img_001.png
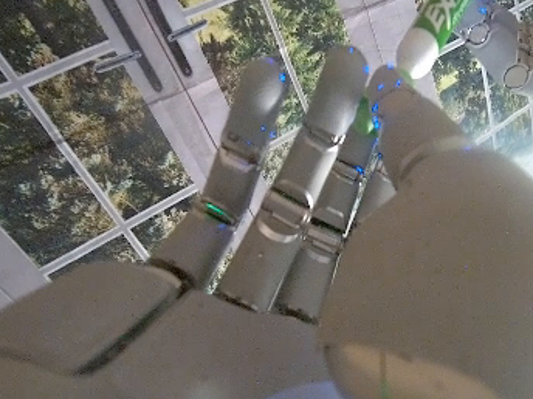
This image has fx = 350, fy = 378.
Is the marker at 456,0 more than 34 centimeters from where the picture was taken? no
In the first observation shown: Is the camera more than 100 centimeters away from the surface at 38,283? no
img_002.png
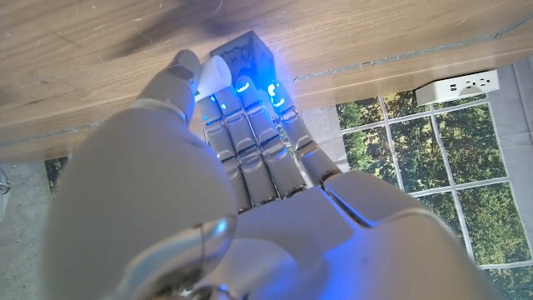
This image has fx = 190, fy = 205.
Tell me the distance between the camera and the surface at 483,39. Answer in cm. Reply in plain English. The camera depth at the surface at 483,39 is 28 centimeters.
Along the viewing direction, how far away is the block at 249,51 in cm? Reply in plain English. The photo places the block at 249,51 at a depth of 17 centimeters.
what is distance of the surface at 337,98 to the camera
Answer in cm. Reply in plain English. The surface at 337,98 is at a depth of 48 centimeters.
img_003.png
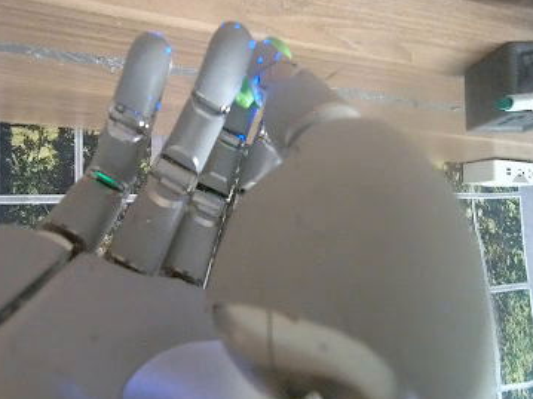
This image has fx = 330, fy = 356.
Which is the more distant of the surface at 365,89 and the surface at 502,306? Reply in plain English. As for the surface at 365,89 and the surface at 502,306, the farther away is the surface at 502,306.
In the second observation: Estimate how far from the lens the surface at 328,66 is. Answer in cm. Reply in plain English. The camera depth at the surface at 328,66 is 28 centimeters.
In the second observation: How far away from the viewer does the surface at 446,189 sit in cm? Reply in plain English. The camera is separated from the surface at 446,189 by 50 centimeters.
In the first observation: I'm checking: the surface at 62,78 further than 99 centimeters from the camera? no
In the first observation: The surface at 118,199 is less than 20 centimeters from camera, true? no
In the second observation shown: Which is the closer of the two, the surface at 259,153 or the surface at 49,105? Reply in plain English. Between the surface at 49,105 and the surface at 259,153, the nearer to the camera turns out to be the surface at 259,153.
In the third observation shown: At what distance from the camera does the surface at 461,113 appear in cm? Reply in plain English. The camera is separated from the surface at 461,113 by 46 centimeters.
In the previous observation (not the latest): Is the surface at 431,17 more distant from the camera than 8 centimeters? yes
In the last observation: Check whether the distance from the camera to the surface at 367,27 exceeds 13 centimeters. yes
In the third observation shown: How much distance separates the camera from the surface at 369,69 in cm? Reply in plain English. The surface at 369,69 lies at roughly 32 centimeters from the camera.
